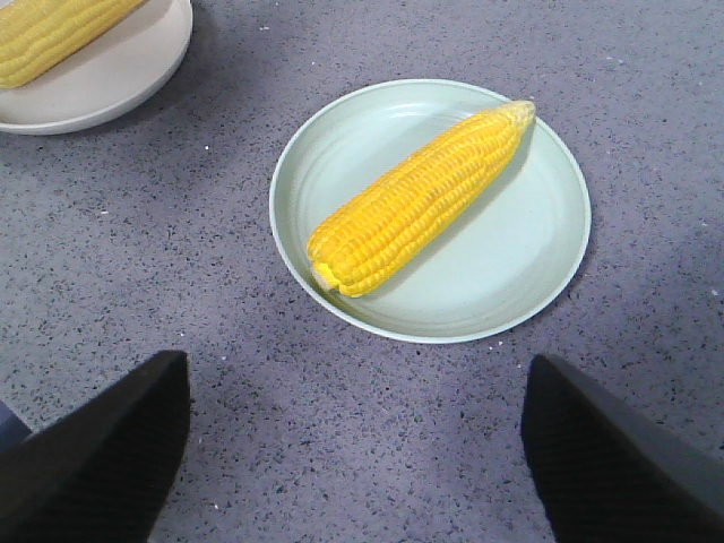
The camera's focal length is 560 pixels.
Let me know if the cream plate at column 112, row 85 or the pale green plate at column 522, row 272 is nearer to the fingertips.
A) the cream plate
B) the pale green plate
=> B
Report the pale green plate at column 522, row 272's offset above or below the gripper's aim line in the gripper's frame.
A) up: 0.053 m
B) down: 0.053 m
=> B
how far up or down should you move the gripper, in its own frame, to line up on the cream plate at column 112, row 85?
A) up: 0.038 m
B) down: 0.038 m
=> A
